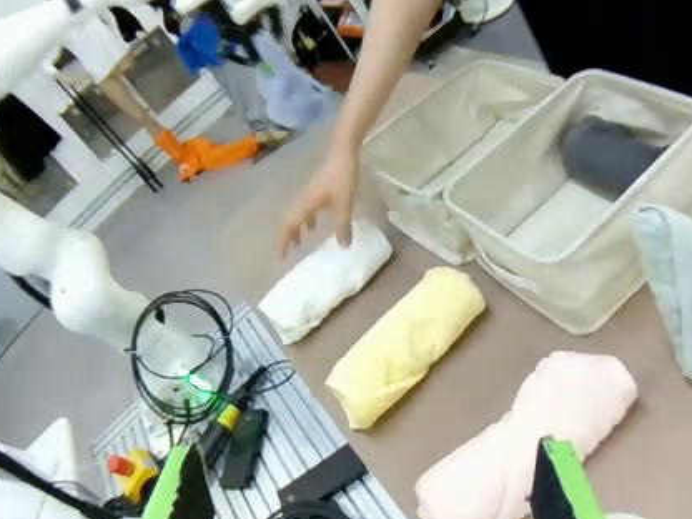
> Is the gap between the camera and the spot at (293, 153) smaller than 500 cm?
yes
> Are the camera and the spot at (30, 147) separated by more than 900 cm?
no
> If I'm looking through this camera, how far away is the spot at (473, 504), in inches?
roughly 20.3 in
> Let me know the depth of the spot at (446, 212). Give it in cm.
roughly 76.9 cm
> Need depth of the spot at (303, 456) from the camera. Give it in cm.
roughly 94.7 cm
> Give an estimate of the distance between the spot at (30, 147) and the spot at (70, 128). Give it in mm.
roughly 328 mm
